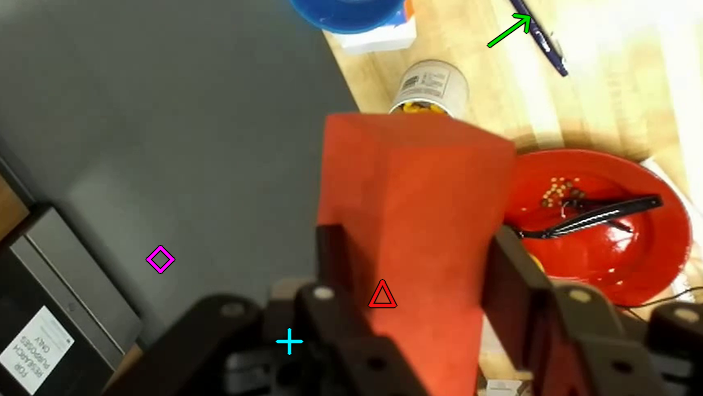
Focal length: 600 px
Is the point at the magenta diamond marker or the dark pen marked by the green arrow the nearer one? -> the dark pen marked by the green arrow
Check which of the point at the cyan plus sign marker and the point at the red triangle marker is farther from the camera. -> the point at the red triangle marker
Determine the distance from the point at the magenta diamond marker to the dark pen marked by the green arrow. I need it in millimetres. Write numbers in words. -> two thousand three hundred thirty-seven millimetres
